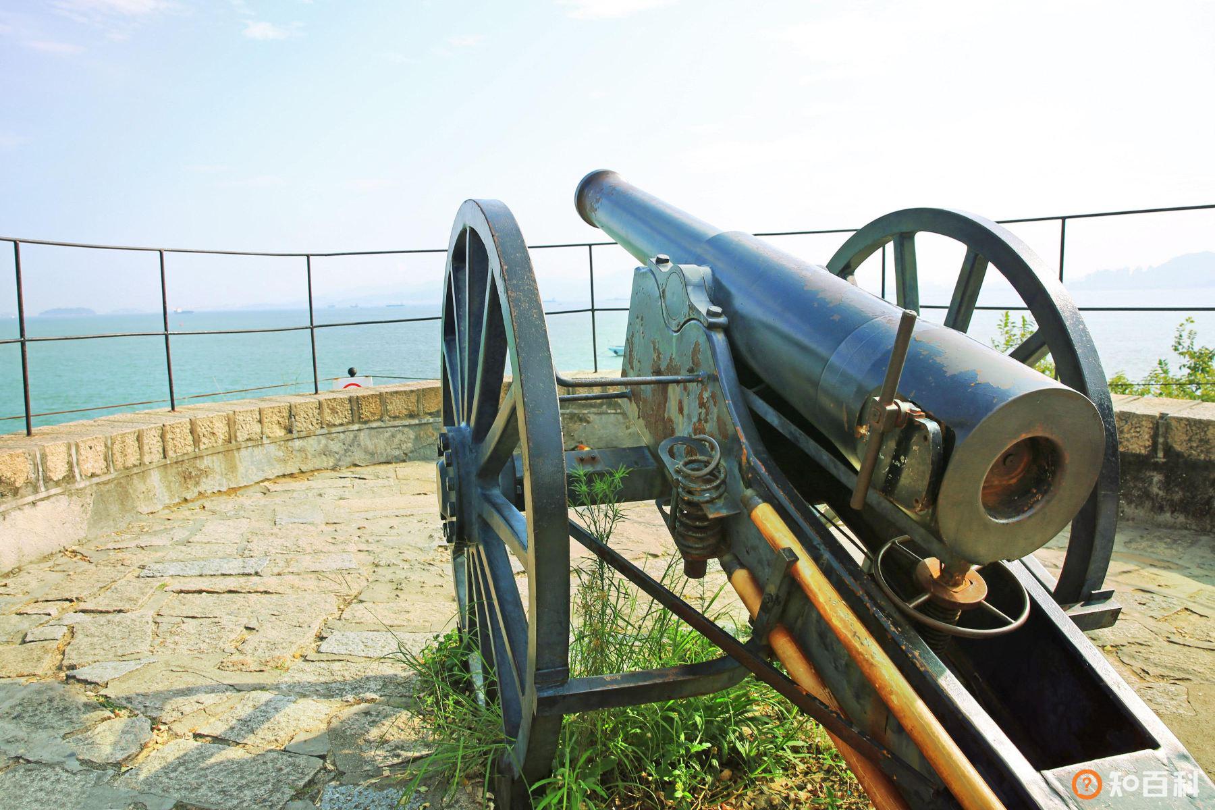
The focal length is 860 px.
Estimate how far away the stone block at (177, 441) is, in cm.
514.5
